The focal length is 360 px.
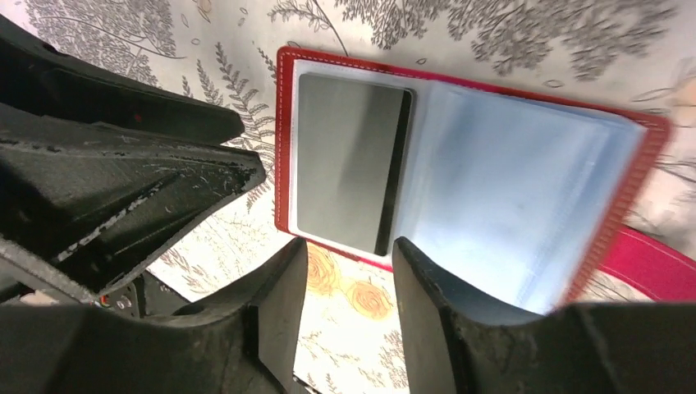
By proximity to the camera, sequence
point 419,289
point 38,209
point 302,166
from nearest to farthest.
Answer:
point 419,289 < point 38,209 < point 302,166

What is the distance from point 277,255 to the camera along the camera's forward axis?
11.9 cm

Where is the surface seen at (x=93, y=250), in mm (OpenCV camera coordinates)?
(-98, 19, 133)

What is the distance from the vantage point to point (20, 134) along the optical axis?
98 mm

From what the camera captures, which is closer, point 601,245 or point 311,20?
point 601,245

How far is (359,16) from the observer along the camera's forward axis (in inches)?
5.95

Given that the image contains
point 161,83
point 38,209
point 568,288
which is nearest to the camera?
point 38,209

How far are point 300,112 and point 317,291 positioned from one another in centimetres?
11.8

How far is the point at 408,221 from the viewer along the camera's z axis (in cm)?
17.1

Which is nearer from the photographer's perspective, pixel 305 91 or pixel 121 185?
pixel 121 185

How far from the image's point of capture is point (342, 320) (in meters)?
0.231

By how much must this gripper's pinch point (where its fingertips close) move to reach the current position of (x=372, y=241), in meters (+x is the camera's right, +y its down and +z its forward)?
(0.012, 0.003, 0.036)

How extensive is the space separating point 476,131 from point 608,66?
47mm

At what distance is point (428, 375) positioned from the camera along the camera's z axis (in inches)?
3.45

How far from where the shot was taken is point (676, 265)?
12.4cm

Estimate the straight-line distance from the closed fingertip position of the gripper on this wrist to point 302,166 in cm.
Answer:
5.7

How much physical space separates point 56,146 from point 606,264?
7.76 inches

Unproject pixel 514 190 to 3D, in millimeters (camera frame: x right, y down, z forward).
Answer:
(65, -4, 142)

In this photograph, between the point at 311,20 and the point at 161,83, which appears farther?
the point at 161,83

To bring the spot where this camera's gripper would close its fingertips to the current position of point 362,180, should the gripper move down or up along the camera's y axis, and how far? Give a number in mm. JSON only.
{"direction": "up", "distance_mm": 28}

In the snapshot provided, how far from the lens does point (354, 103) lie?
159mm

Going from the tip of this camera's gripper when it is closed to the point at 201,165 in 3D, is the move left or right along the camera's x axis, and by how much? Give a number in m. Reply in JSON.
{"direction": "left", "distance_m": 0.058}

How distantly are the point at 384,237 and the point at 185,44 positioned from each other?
0.157m

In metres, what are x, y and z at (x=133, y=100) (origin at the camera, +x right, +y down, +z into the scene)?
(-0.096, -0.044, 0.154)

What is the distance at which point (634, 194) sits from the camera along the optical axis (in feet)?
0.412

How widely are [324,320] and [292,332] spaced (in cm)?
12.6

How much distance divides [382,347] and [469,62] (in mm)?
172
